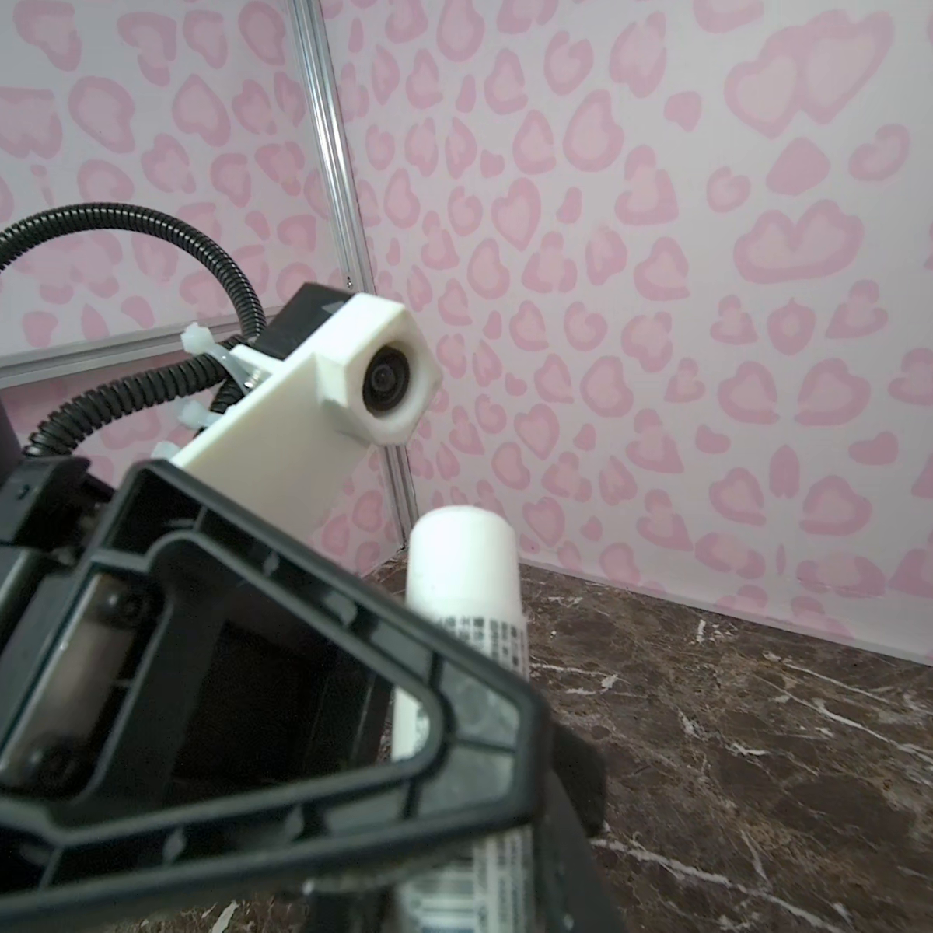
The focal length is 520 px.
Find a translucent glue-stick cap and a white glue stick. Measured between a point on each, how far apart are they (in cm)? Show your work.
Translucent glue-stick cap: pixel (463, 542), depth ≈ 10.3 cm
White glue stick: pixel (473, 896), depth ≈ 6.5 cm
Difference in the image plane ≈ 3.6 cm
Depth difference = 10.3 - 6.5 = 3.8 cm
Total distance = sqrt(difference in the image plane^2 + depth difference^2) = sqrt(3.6^2 + 3.8^2) = 5.2 cm
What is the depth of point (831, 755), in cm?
42.5
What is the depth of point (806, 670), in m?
0.506
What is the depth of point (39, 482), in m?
0.097
